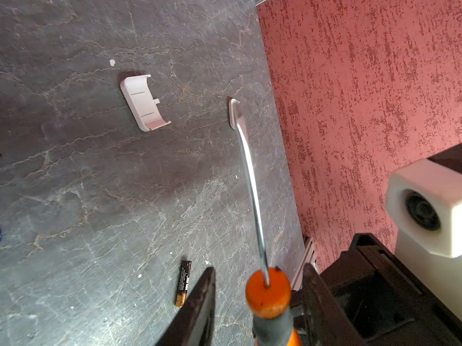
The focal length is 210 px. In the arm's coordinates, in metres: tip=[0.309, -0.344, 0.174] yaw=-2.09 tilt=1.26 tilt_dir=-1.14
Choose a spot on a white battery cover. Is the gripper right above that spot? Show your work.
White battery cover: pixel (145, 102)
Going straight down, the gripper lands at: (257, 278)
Offset right in the picture ≈ 0.018 m (measured parallel to the ground, though from here the point appears left of the landing spot)
Offset up in the picture ≈ 0.158 m
Picture right, in the arm's axes = (cos(yaw), sin(yaw)) = (cos(-2.09), sin(-2.09)) = (-0.496, -0.868)
Picture up, in the arm's axes = (-sin(yaw), cos(yaw)) = (0.868, -0.496)
Move = offset right × picture right + offset up × picture up = 0.018 × (-0.496, -0.868) + 0.158 × (0.868, -0.496) = (0.128, -0.094) m
Goal = tip + move = (0.309, -0.344) + (0.128, -0.094) = (0.437, -0.438) m
Distance to move = √(0.128² + (-0.094)²) = 0.159 m
Lined up (within 0.02 m)? 0.159 ≥ 0.02, so no
